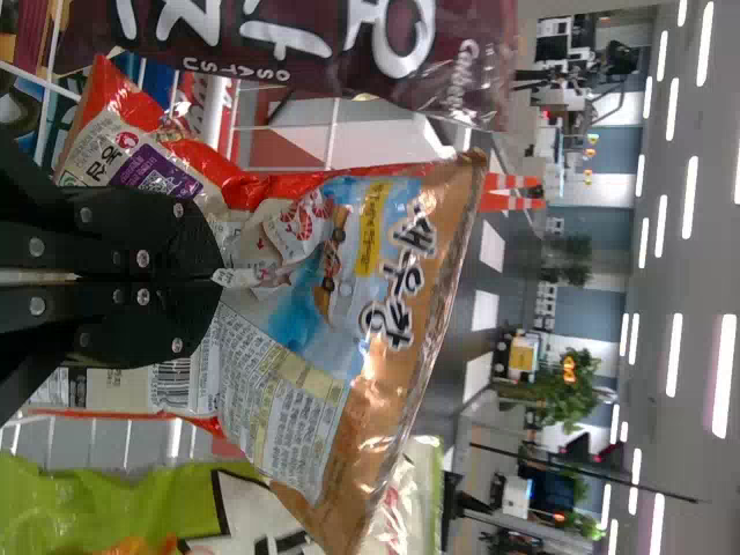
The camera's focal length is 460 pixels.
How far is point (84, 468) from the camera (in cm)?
23.5
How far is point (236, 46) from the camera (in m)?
0.216
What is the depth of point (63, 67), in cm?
22.0
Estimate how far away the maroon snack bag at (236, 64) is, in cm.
23.3
